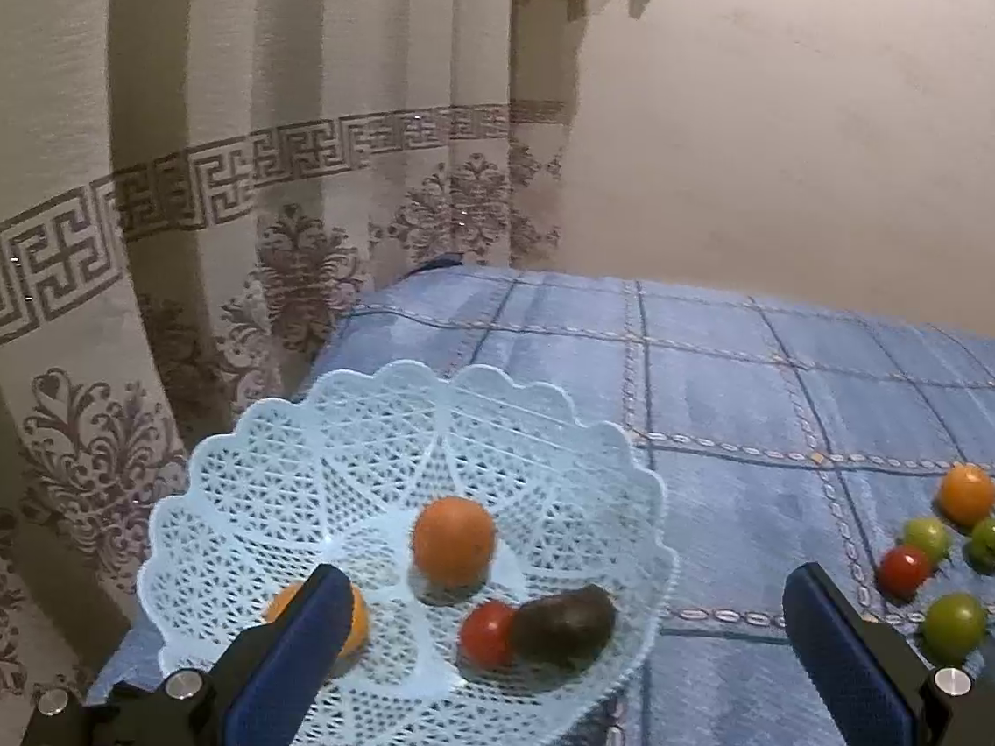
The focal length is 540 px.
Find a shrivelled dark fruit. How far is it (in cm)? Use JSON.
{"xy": [561, 630], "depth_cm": 17.7}
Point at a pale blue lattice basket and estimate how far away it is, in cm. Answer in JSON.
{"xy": [333, 475], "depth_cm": 26.6}
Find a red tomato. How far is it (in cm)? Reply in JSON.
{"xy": [483, 638], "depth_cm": 19.1}
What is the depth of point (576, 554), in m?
0.24
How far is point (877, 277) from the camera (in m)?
1.09
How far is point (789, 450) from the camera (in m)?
0.34
